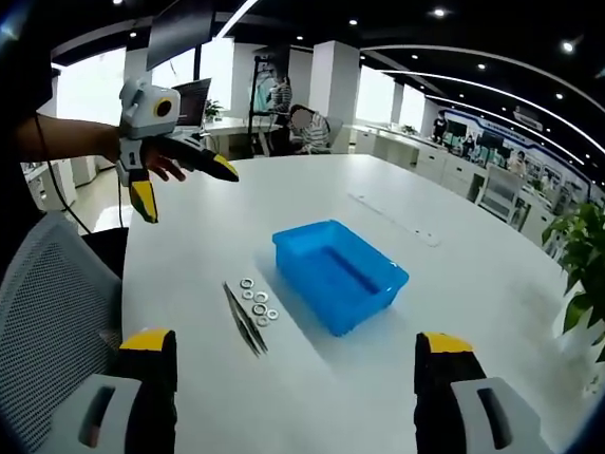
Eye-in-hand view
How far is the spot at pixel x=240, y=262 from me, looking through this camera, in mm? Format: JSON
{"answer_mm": 341}
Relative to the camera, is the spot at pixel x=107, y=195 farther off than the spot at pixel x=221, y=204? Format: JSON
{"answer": true}
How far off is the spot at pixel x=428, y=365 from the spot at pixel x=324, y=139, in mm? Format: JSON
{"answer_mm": 2417}
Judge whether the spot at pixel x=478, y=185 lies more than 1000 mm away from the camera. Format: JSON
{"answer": true}
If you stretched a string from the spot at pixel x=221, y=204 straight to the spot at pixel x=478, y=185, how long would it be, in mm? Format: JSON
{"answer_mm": 2626}
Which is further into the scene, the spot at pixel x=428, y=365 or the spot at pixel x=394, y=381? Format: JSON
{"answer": "spot at pixel x=394, y=381"}
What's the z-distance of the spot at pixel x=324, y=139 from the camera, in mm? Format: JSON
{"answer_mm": 2267}
